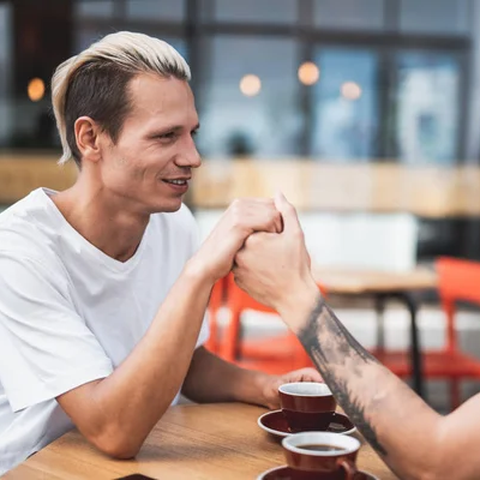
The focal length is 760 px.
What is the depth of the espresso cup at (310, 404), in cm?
138.6
